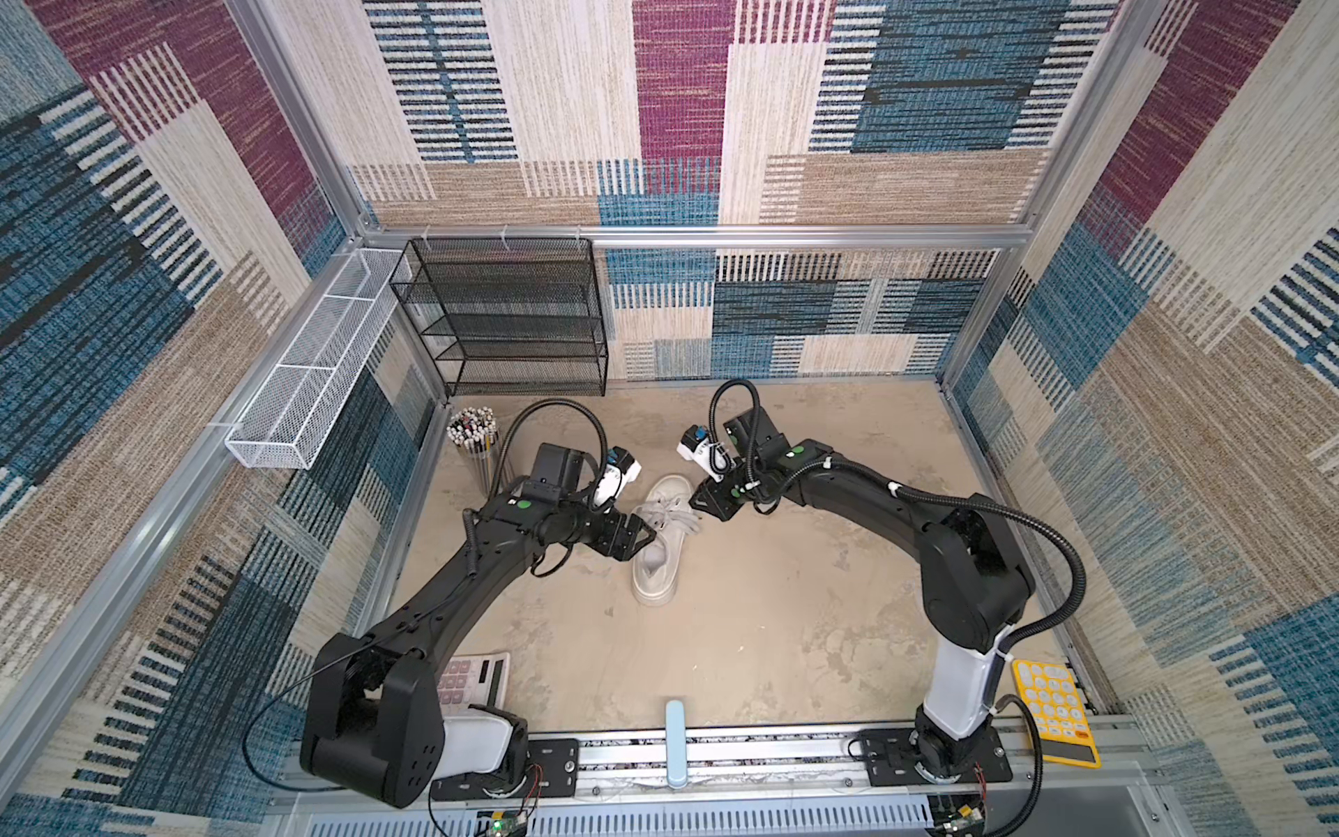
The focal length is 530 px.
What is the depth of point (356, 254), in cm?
90.0
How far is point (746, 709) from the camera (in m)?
0.801
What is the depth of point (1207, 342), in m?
0.651
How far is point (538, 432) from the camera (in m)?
1.142
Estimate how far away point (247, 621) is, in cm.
70.3
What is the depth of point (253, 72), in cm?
72.4
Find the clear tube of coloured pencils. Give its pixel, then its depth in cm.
(475, 432), 90.5 cm
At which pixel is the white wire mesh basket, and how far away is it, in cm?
(294, 410), 72.9 cm
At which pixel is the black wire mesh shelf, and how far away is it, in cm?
(491, 312), 110.5 cm
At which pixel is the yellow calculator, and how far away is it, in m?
(1052, 687), 0.804 m
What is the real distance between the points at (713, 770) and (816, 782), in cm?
14.5
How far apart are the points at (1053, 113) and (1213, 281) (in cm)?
37.3
